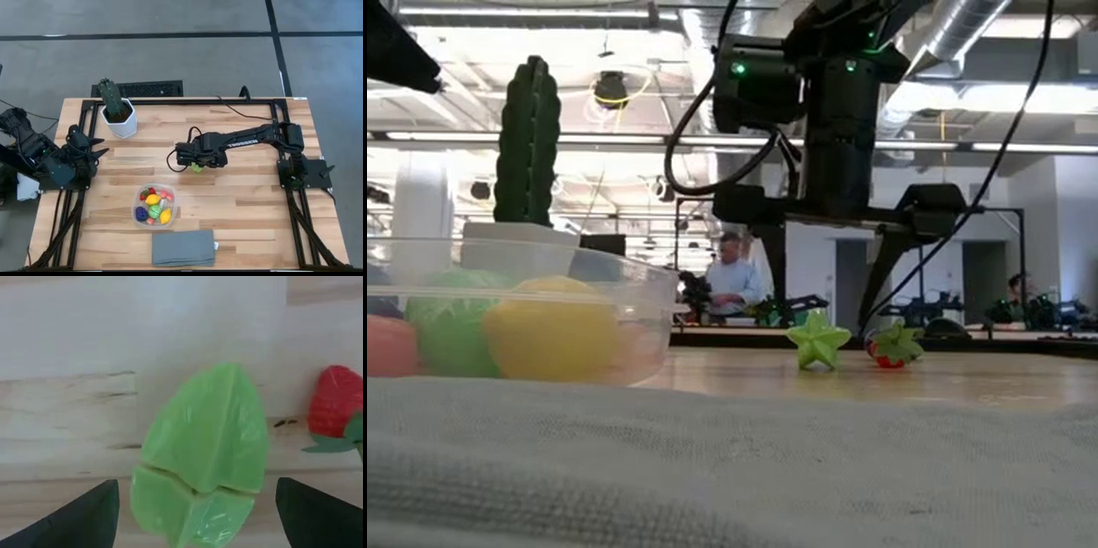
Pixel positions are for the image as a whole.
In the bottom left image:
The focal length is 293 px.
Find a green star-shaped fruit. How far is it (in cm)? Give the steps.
Location: (203, 458)
Edges: (168, 542), (243, 371)
Size in the image = √((243 − 168)² + (542 − 371)²) = 187 px
True size ≈ 6.9 cm
Depth = focal length × true size ÷ size in the image = 293 × 6.9 ÷ 187 = 10.8 cm
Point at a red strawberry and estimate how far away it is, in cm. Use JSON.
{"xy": [351, 408], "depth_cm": 10.9}
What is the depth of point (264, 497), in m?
0.15
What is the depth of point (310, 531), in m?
0.08
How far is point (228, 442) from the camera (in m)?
0.10
